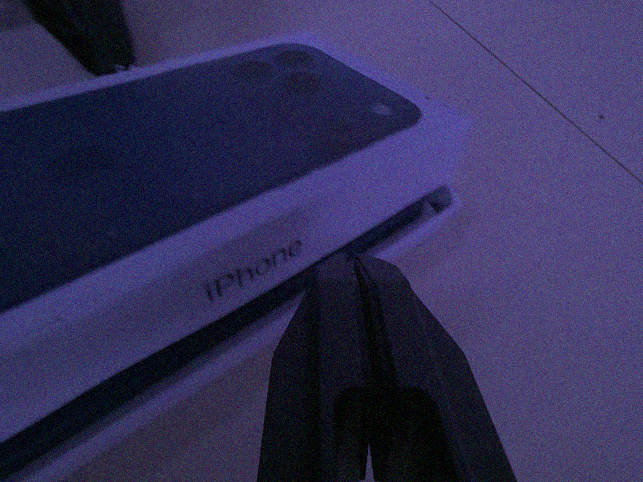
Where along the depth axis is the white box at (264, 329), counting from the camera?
I'd say 10.6 centimetres.

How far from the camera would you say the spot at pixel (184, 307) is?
I'd estimate 9.3 centimetres.

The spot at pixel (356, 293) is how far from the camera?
Depth: 7.6 centimetres.

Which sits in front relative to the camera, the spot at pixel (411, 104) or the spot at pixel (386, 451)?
The spot at pixel (386, 451) is closest.

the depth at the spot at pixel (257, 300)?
10.7 centimetres or so.

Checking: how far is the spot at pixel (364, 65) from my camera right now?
Its depth is about 15.5 centimetres.

